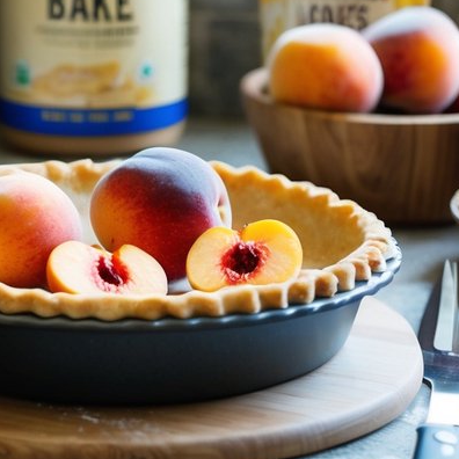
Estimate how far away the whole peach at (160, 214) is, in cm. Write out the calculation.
Endpoints: (195, 155), (111, 250)
True span ≈ 7.6 cm
Apparent span = √((195 - 111)² + (250 - 155)²) = 127 px
Focal length ≈ 1580 px
Distance = focal length · true span / apparent span = 1580 · 7.6 / 127 = 94.6 cm
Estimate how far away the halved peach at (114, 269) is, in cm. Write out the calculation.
Endpoints: (46, 266), (165, 274)
True span ≈ 6.9 cm
Apparent span = √((165 - 46)² + (274 - 266)²) = 119 px
Distance = focal length · true span / apparent span = 1580 · 6.9 / 119 = 91.6 cm
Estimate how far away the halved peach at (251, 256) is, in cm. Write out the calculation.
Endpoints: (186, 263), (302, 248)
True span ≈ 6.8 cm
Apparent span = √((302 - 186)² + (263 - 248)²) = 117 px
Distance = focal length · true span / apparent span = 1580 · 6.8 / 117 = 91.8 cm
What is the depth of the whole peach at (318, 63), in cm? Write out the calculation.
Endpoints: (267, 70), (382, 70)
True span ≈ 9.0 cm
Apparent span = 382 - 267 = 115 px
Distance = focal length · true span / apparent span = 1580 · 9.0 / 115 = 123.7 cm
